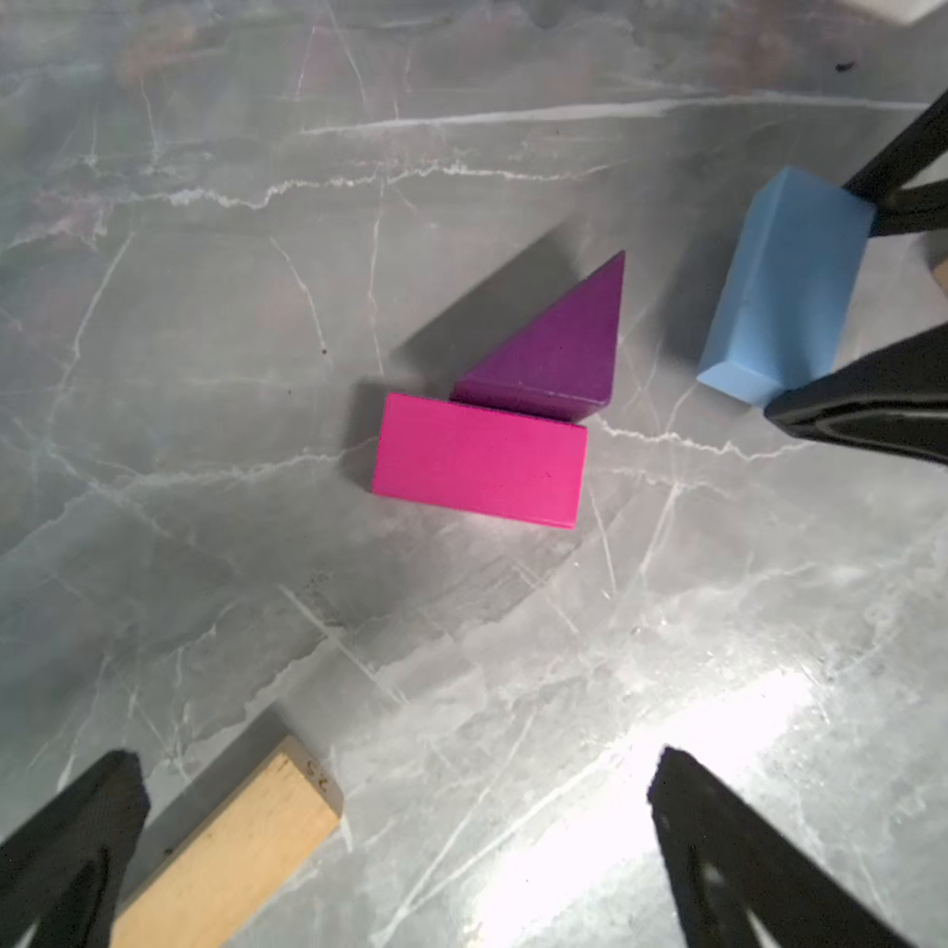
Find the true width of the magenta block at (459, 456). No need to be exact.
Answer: around 3 centimetres
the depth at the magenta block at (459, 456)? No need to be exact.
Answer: around 15 centimetres
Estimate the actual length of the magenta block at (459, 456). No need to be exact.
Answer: around 6 centimetres
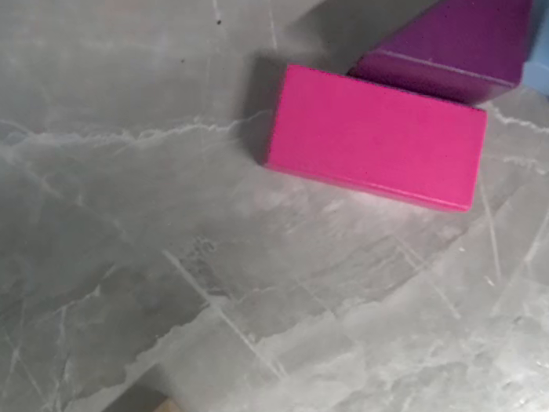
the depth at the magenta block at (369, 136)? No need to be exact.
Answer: around 15 centimetres
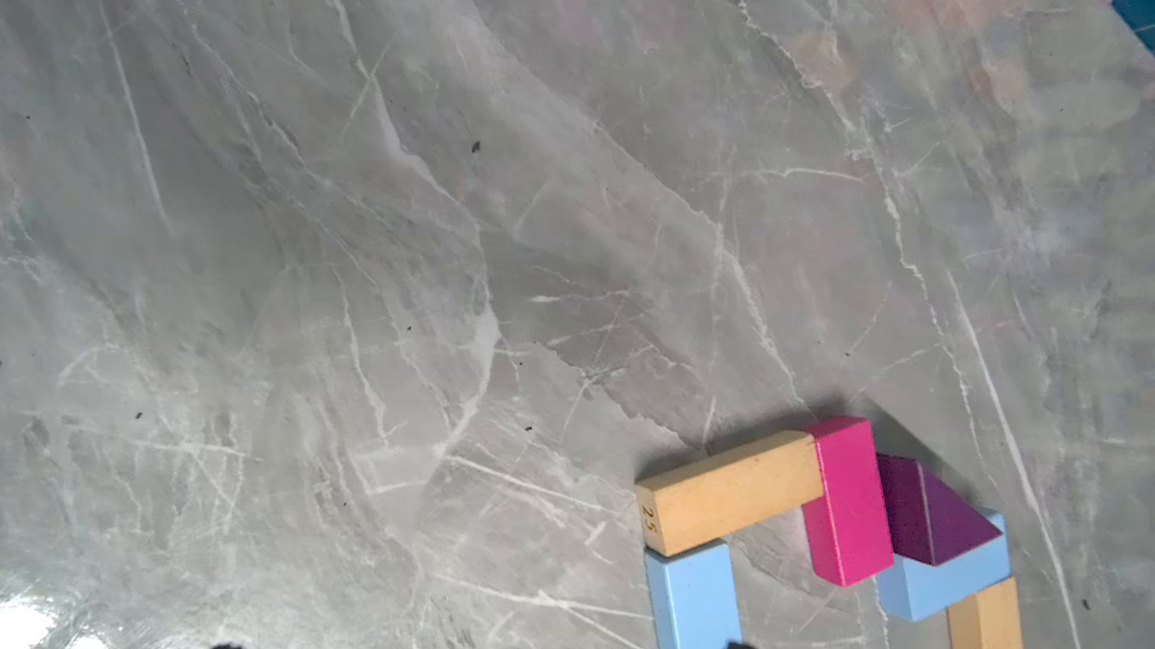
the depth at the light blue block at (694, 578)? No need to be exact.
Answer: around 21 centimetres
